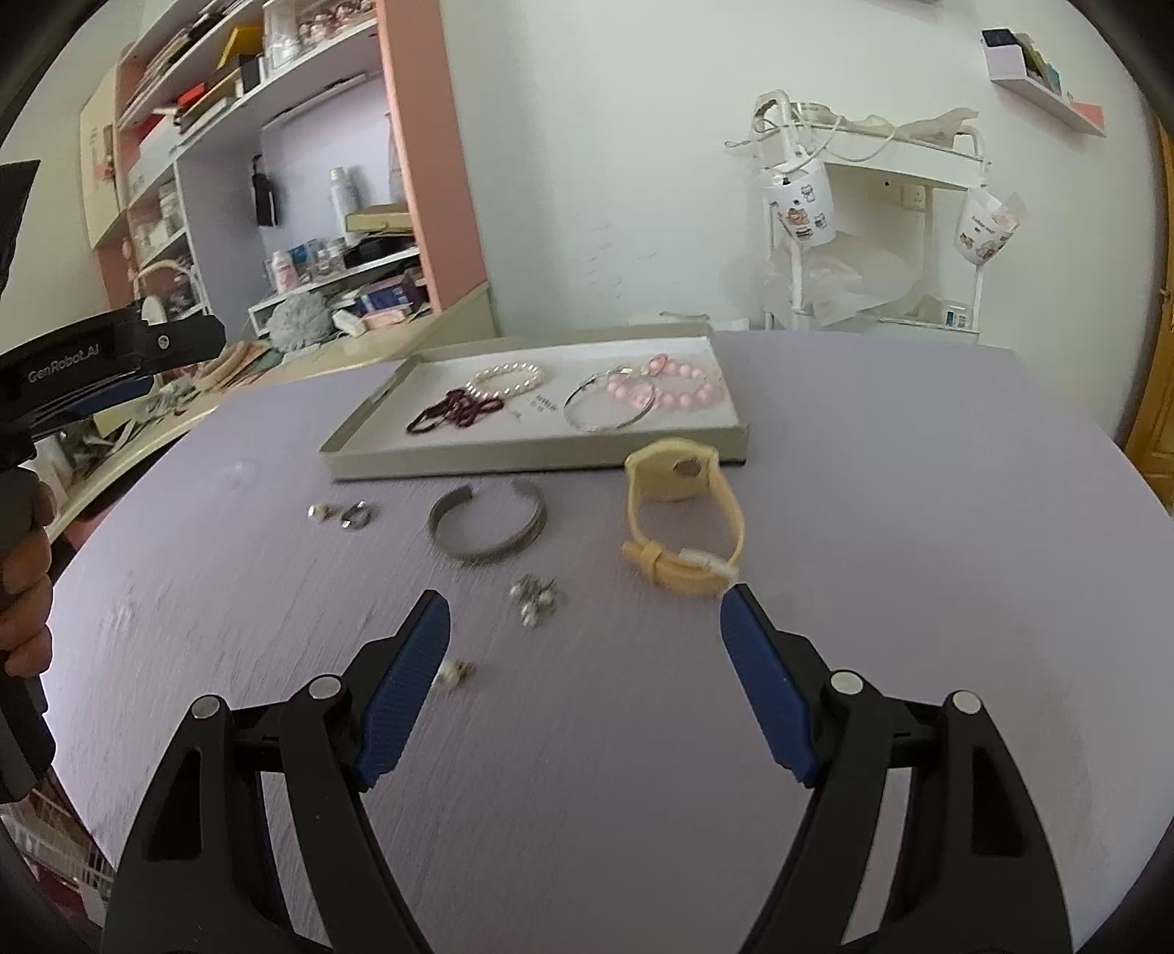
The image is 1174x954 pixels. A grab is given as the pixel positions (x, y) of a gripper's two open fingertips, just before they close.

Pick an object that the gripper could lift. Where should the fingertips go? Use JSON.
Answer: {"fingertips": [[440, 574], [468, 541]]}

